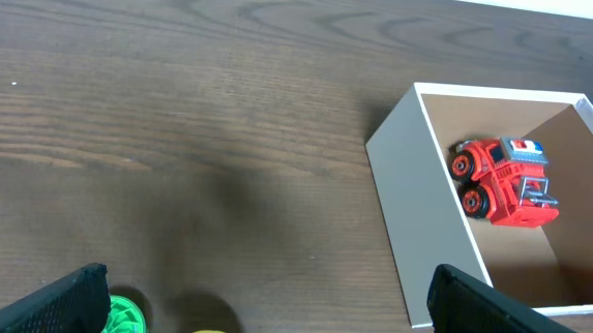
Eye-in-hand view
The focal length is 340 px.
Input: What is the remaining forward travel for the fingers to reach the fire truck?
Output: 8.6 in
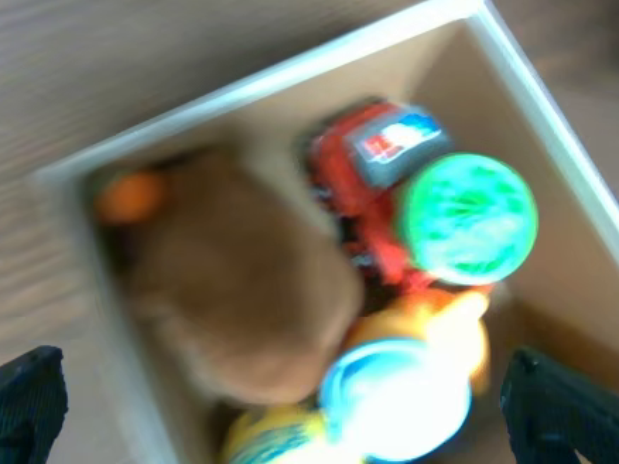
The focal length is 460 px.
Input: What is the remaining forward travel for the fingers to reach the brown plush?
Output: 3.1 in
